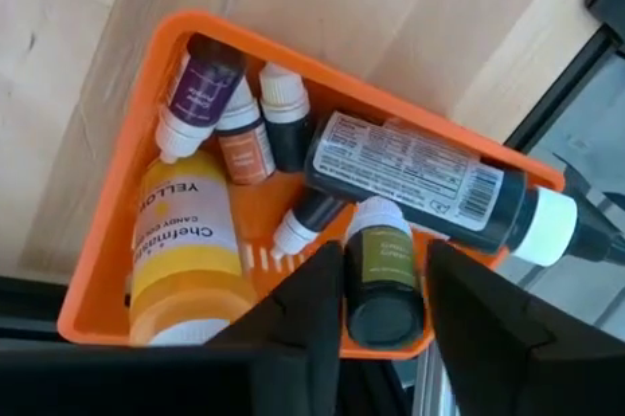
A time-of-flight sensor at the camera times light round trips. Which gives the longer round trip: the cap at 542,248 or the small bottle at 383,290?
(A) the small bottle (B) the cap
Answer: B
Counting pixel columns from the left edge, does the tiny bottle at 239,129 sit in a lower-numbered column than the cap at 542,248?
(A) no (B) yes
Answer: B
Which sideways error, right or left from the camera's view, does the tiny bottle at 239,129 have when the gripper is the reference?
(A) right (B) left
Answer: B
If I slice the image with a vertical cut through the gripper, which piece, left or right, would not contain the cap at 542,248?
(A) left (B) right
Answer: A
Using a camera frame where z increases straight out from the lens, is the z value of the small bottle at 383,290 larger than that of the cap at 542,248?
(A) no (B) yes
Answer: A
